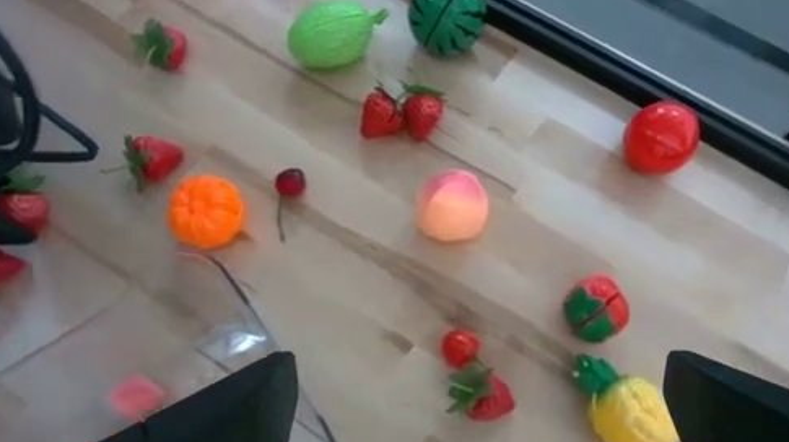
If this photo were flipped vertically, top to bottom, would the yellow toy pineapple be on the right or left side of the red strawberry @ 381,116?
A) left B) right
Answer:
B
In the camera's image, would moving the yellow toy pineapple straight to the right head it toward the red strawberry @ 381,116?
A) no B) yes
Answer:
A
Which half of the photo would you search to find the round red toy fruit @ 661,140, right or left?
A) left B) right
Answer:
B
